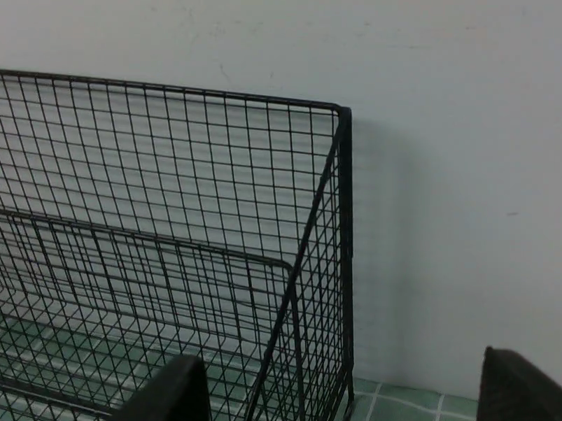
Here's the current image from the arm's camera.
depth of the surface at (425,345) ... 18 in
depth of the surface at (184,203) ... 18 in
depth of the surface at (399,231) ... 16 in
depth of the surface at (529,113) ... 13 in
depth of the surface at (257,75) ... 14 in
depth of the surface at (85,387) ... 20 in
